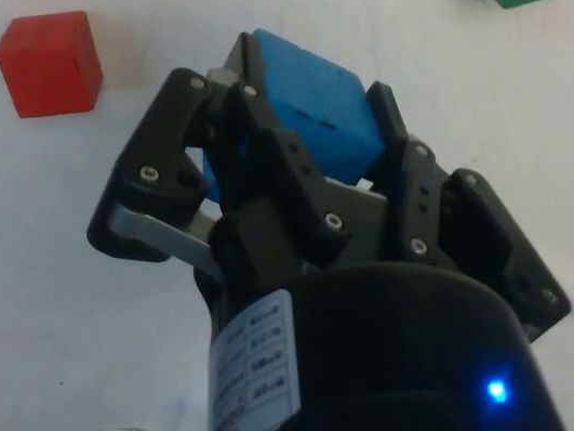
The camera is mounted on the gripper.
Q: I need the width of the red cube. Report lengths in metres. No need to be exact. Tell me briefly.
A: The red cube is roughly 0.07 m across.
